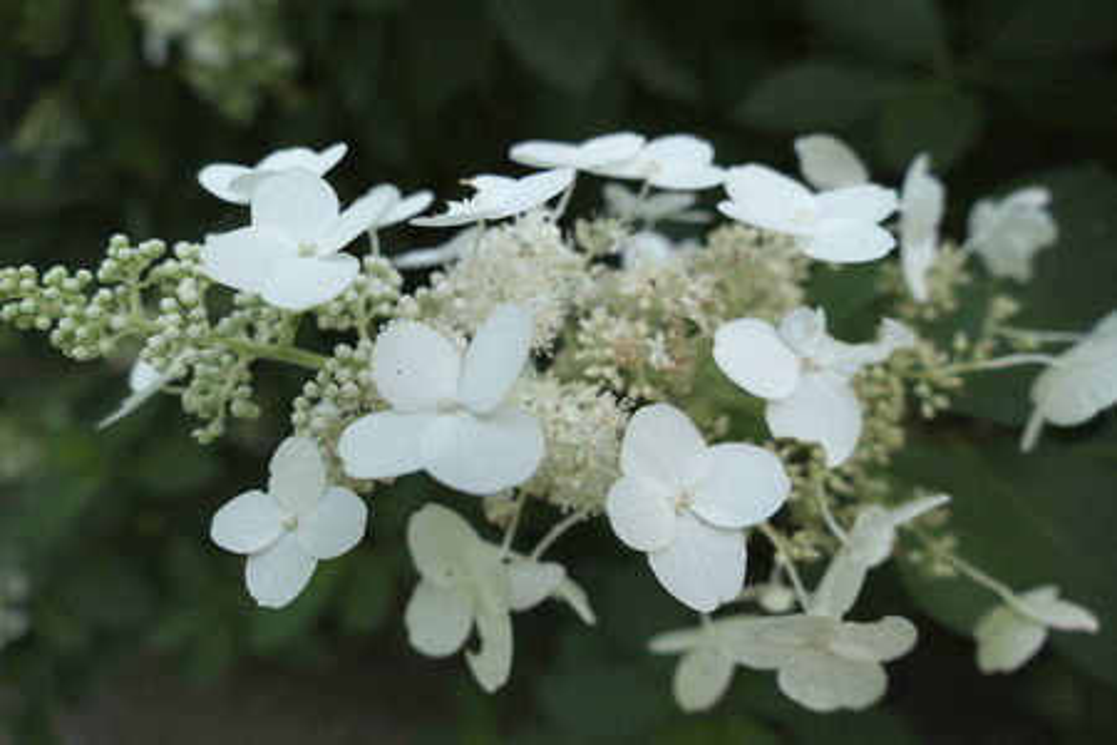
For my lab report, what is the width of the hydrangea flower at 691,505? Roughly is fine. Answer: Approximately 1 inch.
Can you measure the green leaf at 817,95 to the white petal at 482,450? Roughly is fine. Answer: Approximately 10 inches.
